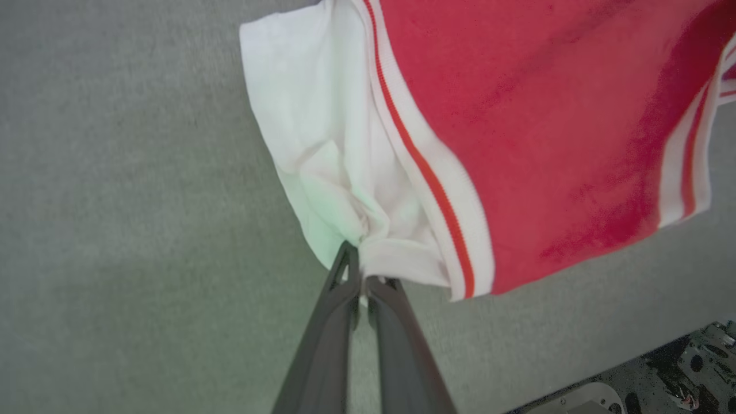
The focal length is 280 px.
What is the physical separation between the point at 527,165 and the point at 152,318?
0.22 metres

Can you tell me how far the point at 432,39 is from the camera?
0.15m

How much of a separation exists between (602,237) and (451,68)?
0.13 metres

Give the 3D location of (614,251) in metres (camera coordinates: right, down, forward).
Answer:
(0.148, 0.031, 0.164)

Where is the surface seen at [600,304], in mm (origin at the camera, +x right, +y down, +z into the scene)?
(139, 62, 163)

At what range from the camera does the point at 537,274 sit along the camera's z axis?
160 mm

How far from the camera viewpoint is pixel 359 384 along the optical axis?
14.8 centimetres

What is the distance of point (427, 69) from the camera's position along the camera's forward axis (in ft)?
0.49

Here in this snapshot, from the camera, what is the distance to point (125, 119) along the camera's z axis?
0.513 feet

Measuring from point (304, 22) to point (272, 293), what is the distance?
14.3cm

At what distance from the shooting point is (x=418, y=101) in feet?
0.49

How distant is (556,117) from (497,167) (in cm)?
4.5

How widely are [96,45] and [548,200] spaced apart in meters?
0.28

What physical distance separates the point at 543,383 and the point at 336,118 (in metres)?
0.19

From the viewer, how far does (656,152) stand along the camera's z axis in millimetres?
159

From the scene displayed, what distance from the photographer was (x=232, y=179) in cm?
15.3

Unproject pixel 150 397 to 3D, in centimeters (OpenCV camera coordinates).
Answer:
(-11.6, 10.6, 14.6)

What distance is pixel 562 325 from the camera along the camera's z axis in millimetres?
161
